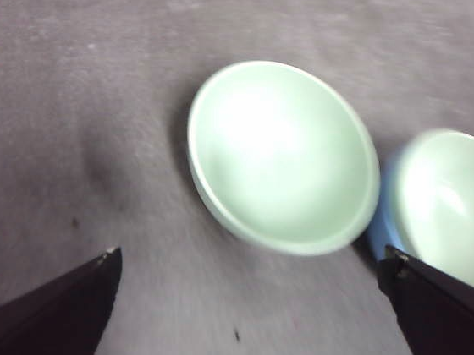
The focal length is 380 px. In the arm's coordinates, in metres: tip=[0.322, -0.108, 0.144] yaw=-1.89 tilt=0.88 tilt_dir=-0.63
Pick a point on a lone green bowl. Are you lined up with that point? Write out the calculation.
Lone green bowl: at (284, 156)
Spot straight below the gripper: (180, 312)
Error right in the image ≈ 0.072 m
Error up in the image ≈ 0.122 m
Image right, in the arm's axes = (cos(yaw), sin(yaw)) = (cos(-1.89), sin(-1.89)) = (-0.314, -0.949)
Image up, in the arm's axes = (-sin(yaw), cos(yaw)) = (0.949, -0.314)
Move = error right · image right + error up · image up = 0.072 · (-0.314, -0.949) + 0.122 · (0.949, -0.314) = (0.093, -0.107) m
New position = tip + move = (0.322, -0.108) + (0.093, -0.107) = (0.415, -0.215) m
Length of the move = √(0.093² + (-0.107)²) = 0.142 m
Lined up (within 0.02 m)? 0.142 ≥ 0.02, so no
